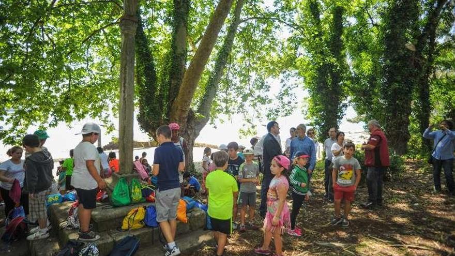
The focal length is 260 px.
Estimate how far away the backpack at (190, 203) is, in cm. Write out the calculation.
Opposite edges: (185, 196), (190, 209)
Physical size ≈ 29.2 cm
Size in pixels = √((190 - 185)² + (209 - 196)²) = 14 px
Depth = focal length · physical size / size in pixels = 260 · 29.2 / 14 = 542.3 cm
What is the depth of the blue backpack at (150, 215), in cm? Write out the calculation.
Opposite edges: (148, 205), (152, 227)
Physical size ≈ 38.9 cm
Size in pixels = √((152 - 148)² + (227 - 205)²) = 22 px
Depth = focal length · physical size / size in pixels = 260 · 38.9 / 22 = 459.7 cm
